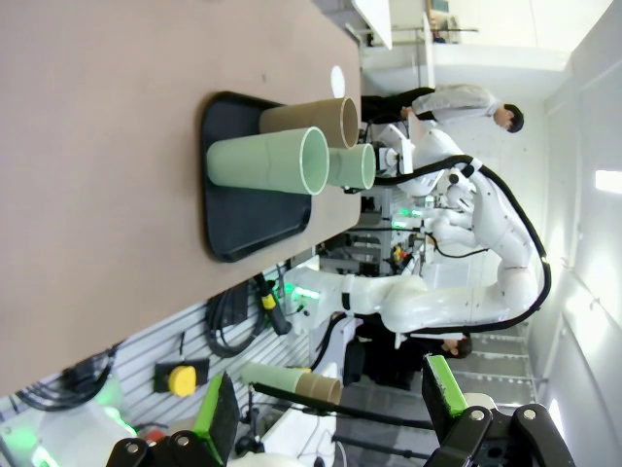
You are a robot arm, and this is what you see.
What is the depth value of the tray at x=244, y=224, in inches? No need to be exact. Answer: About 23 inches
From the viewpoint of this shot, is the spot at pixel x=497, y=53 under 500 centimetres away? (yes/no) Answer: Yes
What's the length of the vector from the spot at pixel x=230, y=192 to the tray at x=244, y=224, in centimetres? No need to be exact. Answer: About 7 centimetres
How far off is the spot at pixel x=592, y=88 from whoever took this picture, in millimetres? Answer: About 2460 millimetres
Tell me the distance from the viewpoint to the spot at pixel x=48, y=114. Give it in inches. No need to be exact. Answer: About 10 inches
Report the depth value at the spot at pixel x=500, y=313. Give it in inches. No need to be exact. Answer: About 34 inches
